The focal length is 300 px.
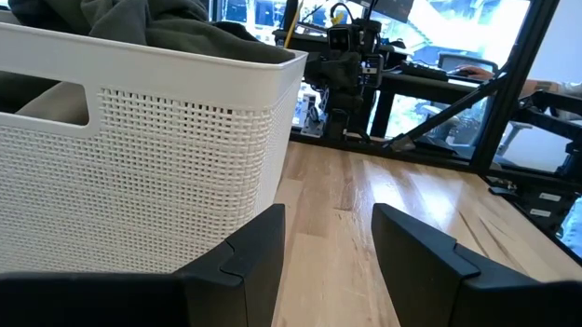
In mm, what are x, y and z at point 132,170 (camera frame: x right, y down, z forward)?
(-101, 5, 192)

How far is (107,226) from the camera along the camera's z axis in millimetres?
213

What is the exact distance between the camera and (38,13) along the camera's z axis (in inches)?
10.07

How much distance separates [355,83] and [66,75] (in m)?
0.485

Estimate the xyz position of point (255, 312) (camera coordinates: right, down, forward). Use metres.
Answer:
(-0.008, 0.033, 0.067)

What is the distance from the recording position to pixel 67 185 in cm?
20.1

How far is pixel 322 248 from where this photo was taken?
1.288 ft

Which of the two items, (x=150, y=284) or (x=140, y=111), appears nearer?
(x=150, y=284)

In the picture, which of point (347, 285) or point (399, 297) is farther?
point (347, 285)

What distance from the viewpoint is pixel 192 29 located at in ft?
0.853

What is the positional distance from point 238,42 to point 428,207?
0.456 m

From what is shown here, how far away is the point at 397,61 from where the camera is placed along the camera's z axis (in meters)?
1.129

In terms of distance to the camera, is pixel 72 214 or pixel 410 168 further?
pixel 410 168

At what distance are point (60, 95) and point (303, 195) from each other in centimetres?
37.5

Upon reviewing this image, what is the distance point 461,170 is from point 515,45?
307 mm

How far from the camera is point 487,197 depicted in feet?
2.061

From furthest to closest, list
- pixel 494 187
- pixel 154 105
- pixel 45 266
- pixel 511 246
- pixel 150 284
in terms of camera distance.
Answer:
pixel 494 187
pixel 511 246
pixel 45 266
pixel 154 105
pixel 150 284

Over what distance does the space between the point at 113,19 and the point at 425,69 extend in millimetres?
1059

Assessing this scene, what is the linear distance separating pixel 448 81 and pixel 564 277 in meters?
0.780

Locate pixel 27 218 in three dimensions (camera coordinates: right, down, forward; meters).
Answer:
(-0.189, 0.039, 0.215)

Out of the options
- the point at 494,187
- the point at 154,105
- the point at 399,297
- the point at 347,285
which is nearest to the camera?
the point at 399,297

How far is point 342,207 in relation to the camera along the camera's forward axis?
1.647 feet

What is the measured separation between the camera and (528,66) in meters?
0.642
